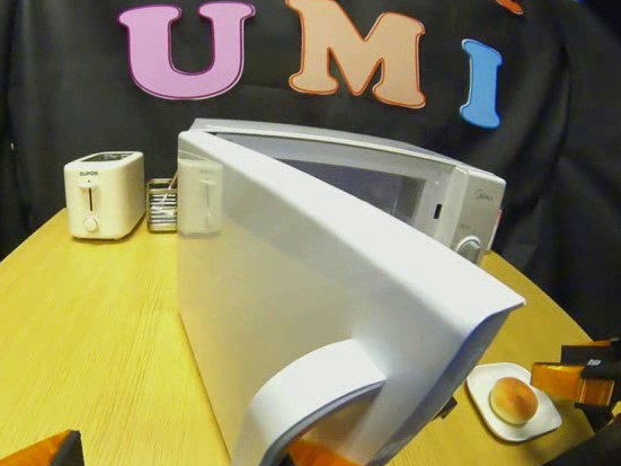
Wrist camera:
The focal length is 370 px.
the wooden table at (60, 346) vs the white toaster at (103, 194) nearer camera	the wooden table
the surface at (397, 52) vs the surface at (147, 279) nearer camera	the surface at (147, 279)
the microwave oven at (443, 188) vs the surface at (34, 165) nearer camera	the microwave oven at (443, 188)
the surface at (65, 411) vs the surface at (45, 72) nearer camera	the surface at (65, 411)
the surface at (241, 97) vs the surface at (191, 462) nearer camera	the surface at (191, 462)
